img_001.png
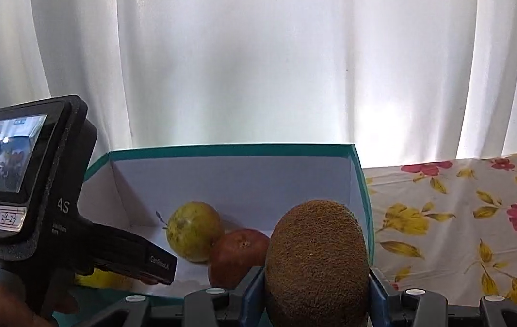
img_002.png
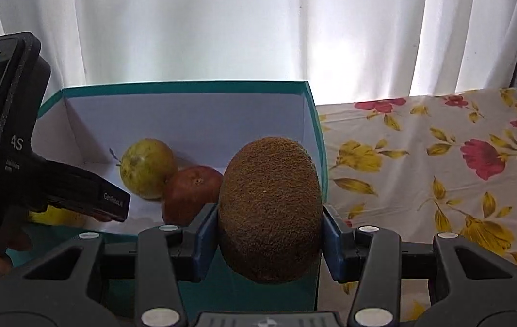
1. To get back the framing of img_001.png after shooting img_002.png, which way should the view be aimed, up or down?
up
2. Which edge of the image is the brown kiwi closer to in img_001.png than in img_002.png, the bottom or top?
bottom
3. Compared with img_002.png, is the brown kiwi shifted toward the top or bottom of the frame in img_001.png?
bottom
